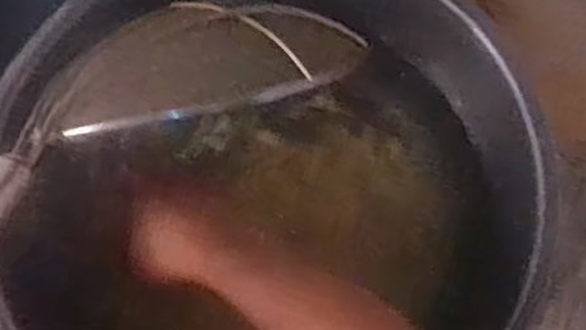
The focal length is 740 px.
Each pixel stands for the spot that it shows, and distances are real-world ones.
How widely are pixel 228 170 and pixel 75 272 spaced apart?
0.148 meters

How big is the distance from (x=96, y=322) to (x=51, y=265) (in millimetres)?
55

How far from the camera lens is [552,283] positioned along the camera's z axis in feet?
1.827

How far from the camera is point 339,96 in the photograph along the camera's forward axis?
626 mm

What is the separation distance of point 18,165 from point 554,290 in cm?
39.1

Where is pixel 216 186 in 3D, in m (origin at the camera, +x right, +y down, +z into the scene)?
(-0.064, 0.018, 0.619)

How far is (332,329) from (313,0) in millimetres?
295

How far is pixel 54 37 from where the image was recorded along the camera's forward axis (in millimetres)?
544

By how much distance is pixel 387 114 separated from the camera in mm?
617

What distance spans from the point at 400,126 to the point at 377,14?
0.312ft

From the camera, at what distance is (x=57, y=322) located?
551 mm

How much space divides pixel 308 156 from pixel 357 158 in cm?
4.1

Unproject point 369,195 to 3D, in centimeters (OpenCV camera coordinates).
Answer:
(6.4, 2.6, 61.2)

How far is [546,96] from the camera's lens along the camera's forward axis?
2.133 feet

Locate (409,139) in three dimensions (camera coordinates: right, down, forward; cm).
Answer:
(9.9, -2.2, 61.9)

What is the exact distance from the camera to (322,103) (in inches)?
24.69

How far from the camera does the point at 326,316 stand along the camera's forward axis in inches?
17.08

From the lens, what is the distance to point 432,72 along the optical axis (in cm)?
60.4
